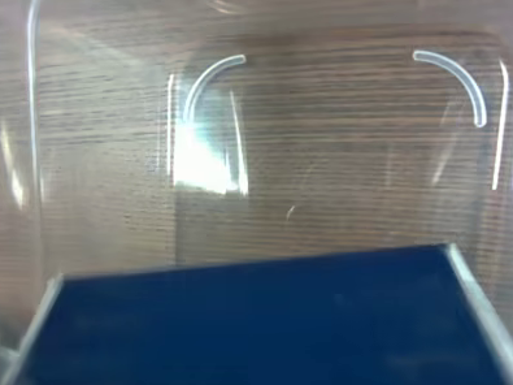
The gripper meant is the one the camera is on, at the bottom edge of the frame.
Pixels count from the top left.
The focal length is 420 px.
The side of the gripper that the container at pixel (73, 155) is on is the left.
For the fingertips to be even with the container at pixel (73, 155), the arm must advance 3.8 inches.
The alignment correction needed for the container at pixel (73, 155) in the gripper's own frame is 2.8 inches to the left and 0.8 inches up.
